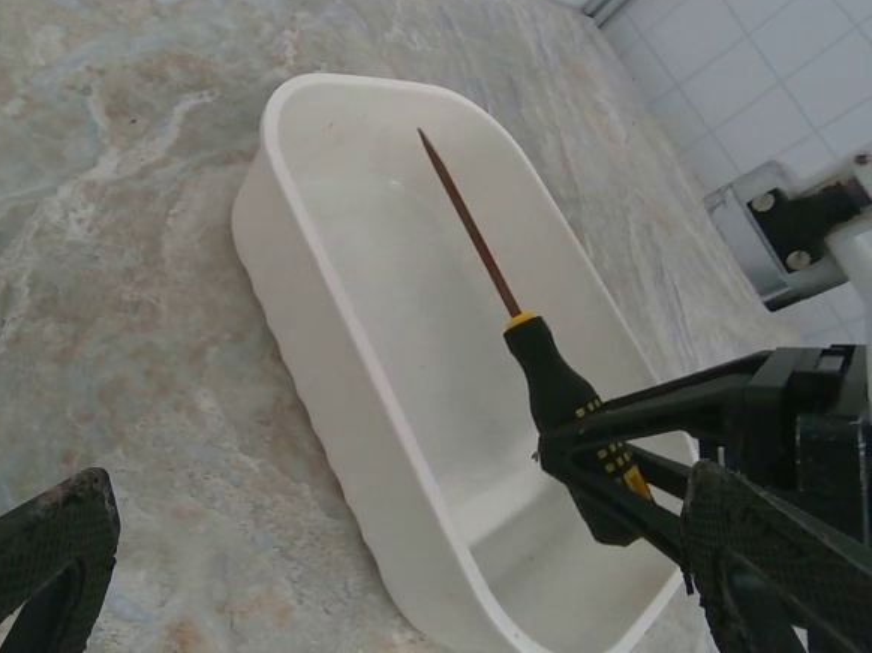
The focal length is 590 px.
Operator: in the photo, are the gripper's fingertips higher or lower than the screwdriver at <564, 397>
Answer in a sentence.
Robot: The gripper's fingertips are lower in the photo.
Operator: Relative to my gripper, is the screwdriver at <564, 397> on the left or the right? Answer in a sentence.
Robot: For alignment with the screwdriver at <564, 397>, the direction of travel is right.
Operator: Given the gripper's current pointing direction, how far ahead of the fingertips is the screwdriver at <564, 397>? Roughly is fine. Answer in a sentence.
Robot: Depth-wise, along the approach, the screwdriver at <564, 397> lies in front of the fingers by 11 cm.
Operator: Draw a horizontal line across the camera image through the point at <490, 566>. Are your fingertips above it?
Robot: Yes.
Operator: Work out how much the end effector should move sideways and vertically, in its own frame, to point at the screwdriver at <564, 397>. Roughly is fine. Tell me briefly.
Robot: Go 6 cm to the right and 7 cm down.
